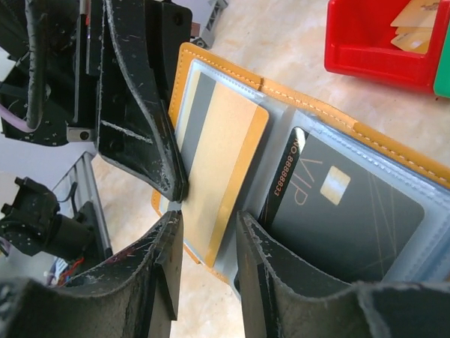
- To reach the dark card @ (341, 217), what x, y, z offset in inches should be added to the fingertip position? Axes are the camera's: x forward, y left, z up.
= (-1.6, -1.8, 0.2)
